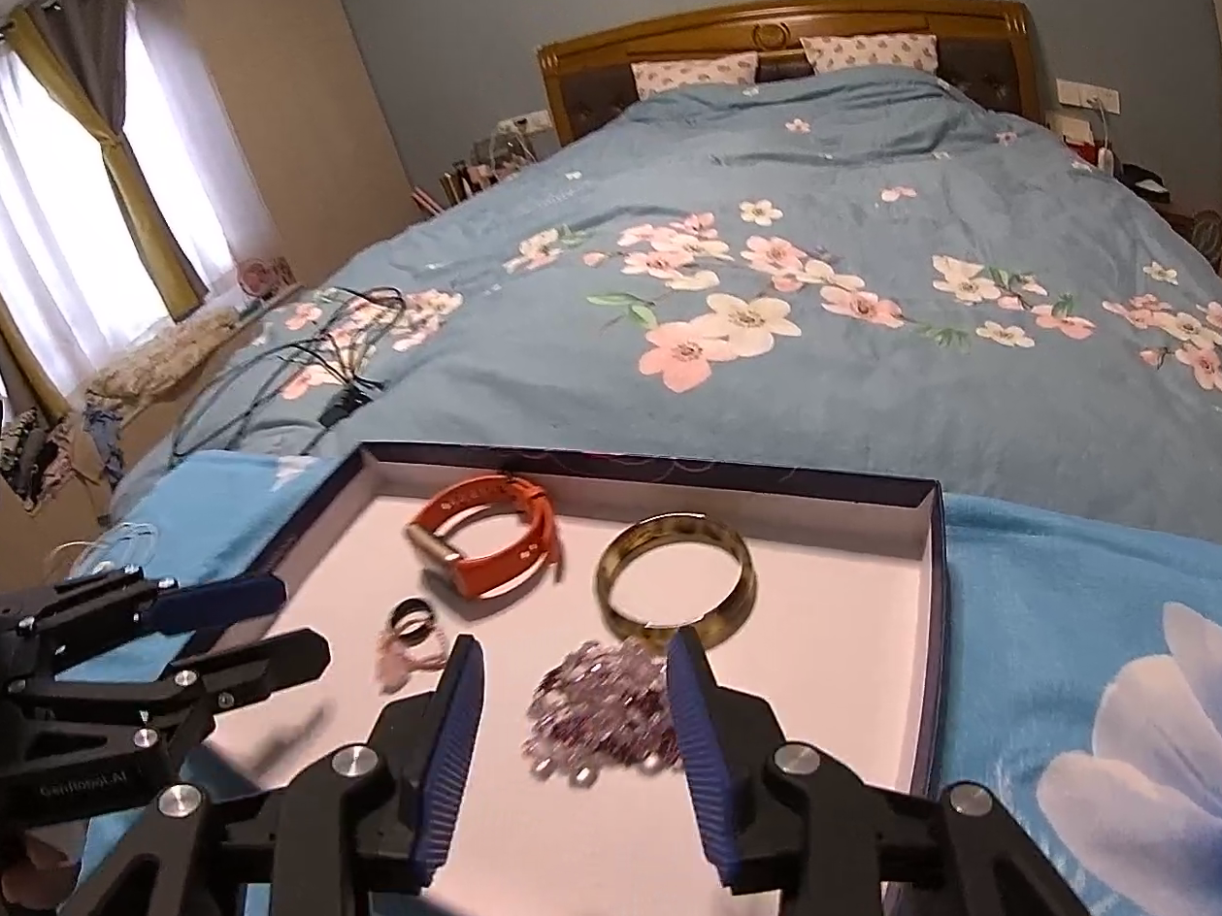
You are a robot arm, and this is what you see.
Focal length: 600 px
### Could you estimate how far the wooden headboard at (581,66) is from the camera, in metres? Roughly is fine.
1.80 metres, roughly.

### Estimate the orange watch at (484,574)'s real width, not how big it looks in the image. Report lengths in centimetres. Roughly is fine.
roughly 6 centimetres

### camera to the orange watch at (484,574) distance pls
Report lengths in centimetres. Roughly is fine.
Close to 24 centimetres.

